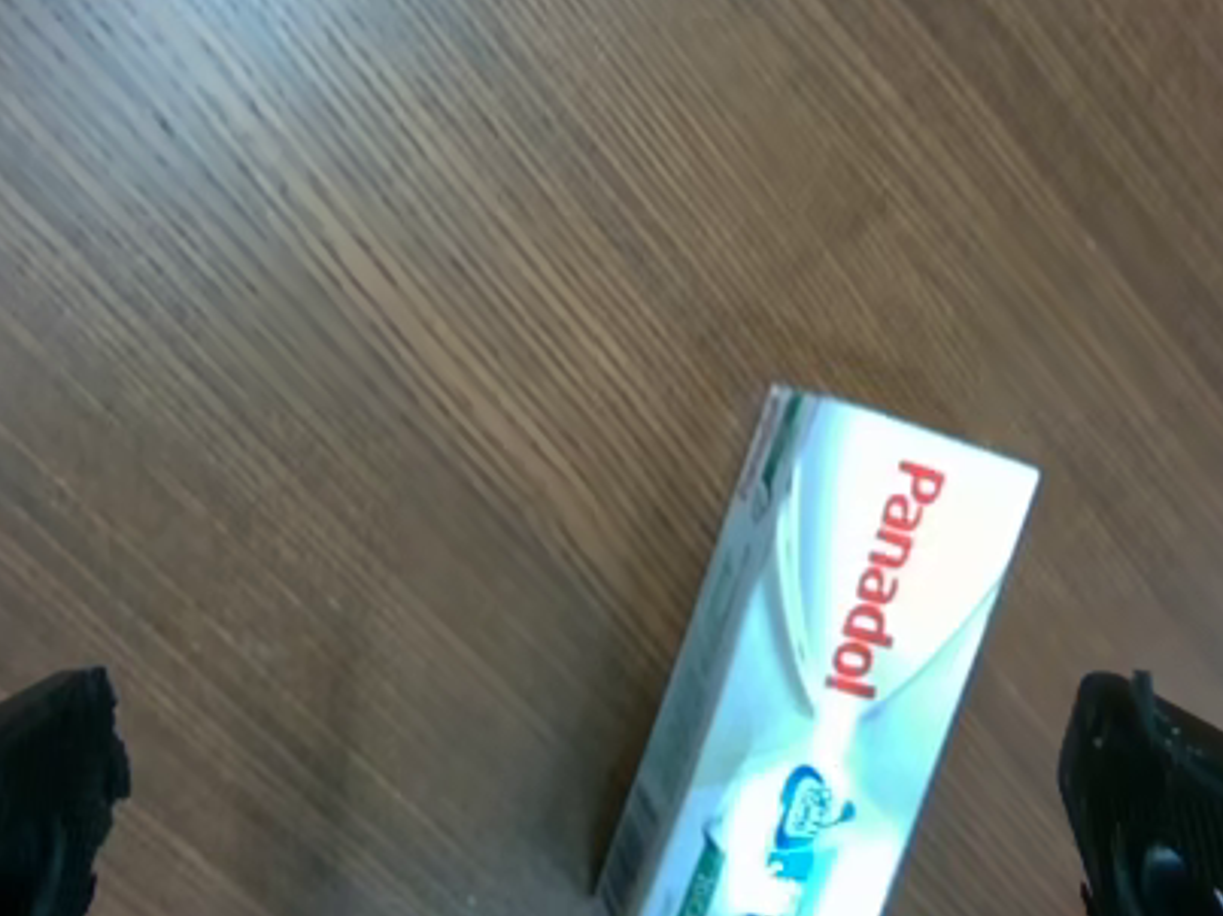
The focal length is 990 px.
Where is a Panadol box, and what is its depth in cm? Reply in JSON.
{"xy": [875, 520], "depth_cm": 19.0}
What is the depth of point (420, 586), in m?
0.199
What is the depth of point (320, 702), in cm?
19.7
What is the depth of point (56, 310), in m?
0.183
